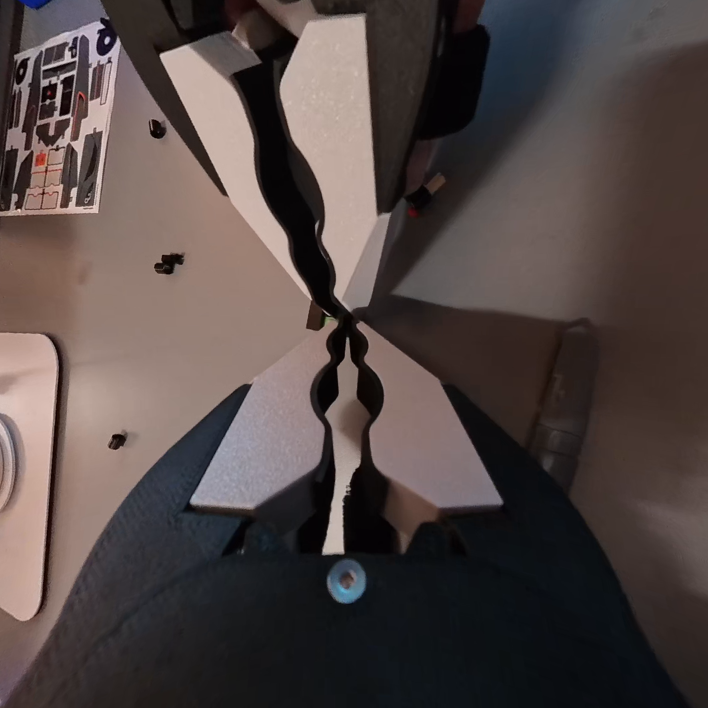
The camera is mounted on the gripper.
Prompt: Which is more close to camera, the pale card located at x=11, y=451 or the spot at x=481, y=237? Reply in plain English.
Response: The spot at x=481, y=237 is nearer the lens.

Prompt: How far away does the spot at x=524, y=229 sit from the point where this was shot? Reply in plain English.
Response: I'd say 13 centimetres.

Prompt: How far away from the viewer does the spot at x=183, y=463 sit? Reply in plain English.
Response: Close to 7 centimetres.

Prompt: Find the distance between the spot at x=280, y=497 and the camera. Reply in plain English.
Response: Somewhere near 6 centimetres.

Prompt: How far does the camera sit from the spot at x=704, y=443? Reply in plain English.
Response: Its depth is about 11 centimetres.

Prompt: I'd like the distance from the camera to the spot at x=407, y=241. Reply in plain English.
Response: Maybe 15 centimetres.

Prompt: the depth at the spot at x=355, y=357? Reply in plain English.
Response: About 13 centimetres from the camera.

